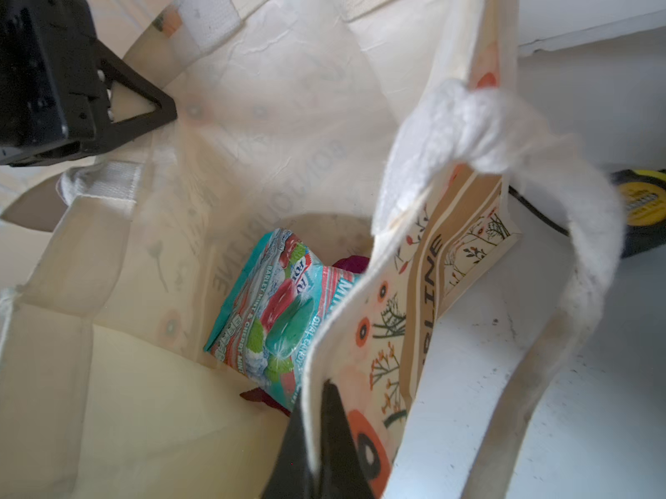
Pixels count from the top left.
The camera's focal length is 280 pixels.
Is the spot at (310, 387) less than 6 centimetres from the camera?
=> No.
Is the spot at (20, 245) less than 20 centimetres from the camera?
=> No.
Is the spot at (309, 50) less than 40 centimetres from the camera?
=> Yes.
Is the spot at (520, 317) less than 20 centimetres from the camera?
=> No.
